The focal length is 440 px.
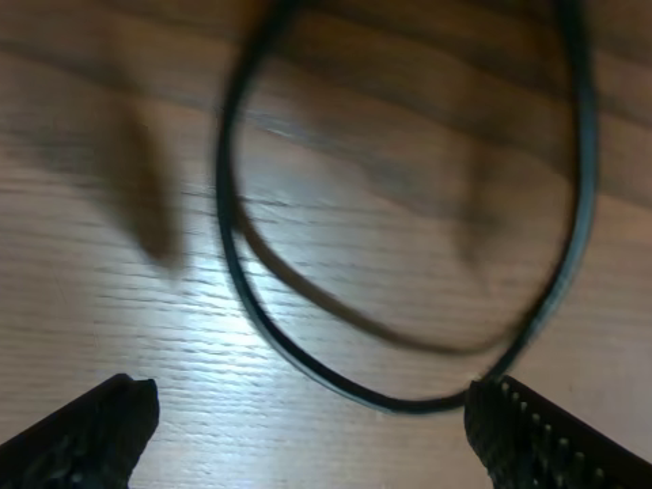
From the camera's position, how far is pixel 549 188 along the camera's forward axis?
11.2 centimetres

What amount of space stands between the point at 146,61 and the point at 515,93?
0.259ft

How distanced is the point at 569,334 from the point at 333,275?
0.080 meters

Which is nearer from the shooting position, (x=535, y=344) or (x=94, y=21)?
(x=94, y=21)

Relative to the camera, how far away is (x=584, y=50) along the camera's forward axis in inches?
3.79

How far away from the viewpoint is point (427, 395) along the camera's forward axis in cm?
14.5

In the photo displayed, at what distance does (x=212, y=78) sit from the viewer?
90 millimetres

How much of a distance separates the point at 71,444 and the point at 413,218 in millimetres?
85

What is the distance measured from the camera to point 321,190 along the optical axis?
4.13 inches

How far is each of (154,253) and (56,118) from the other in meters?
0.036

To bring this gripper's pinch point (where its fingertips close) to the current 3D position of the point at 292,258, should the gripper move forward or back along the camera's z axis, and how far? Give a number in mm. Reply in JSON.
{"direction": "forward", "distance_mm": 18}

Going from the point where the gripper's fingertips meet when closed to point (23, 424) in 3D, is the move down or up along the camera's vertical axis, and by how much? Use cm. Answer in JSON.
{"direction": "down", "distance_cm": 2.1}

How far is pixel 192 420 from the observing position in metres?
0.138

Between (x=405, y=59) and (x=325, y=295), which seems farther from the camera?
(x=325, y=295)

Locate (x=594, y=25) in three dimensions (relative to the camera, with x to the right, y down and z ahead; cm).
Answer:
(5.7, -4.6, 9.4)

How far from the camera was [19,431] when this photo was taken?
13.2cm

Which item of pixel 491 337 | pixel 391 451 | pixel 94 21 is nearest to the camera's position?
pixel 94 21

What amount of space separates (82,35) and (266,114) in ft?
0.126

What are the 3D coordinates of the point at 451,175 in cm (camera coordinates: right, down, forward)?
(3.0, -1.7, 10.7)

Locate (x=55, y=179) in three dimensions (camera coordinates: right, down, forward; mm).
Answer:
(-60, -14, 96)

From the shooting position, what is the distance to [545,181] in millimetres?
111

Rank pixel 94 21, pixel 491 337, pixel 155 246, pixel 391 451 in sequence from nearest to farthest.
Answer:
pixel 94 21 → pixel 155 246 → pixel 491 337 → pixel 391 451

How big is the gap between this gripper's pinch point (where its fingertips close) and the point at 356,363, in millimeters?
41

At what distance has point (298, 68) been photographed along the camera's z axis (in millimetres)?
91

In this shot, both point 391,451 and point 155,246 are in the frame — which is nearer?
point 155,246

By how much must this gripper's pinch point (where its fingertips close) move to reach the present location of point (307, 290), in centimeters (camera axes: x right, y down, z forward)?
(-0.1, -2.2, 2.3)
